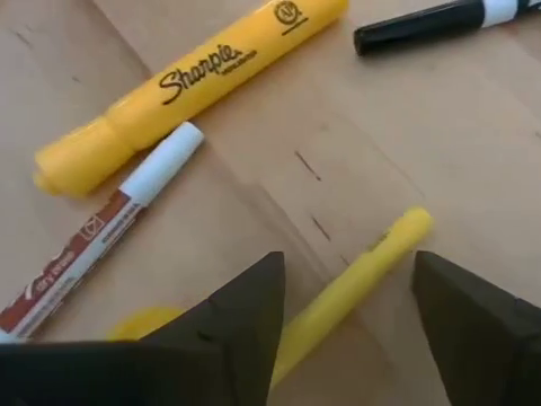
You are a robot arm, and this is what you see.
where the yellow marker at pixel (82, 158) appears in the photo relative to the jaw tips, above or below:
Above.
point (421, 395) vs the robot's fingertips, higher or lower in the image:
Lower.
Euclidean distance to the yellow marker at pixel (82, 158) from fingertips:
89 mm.
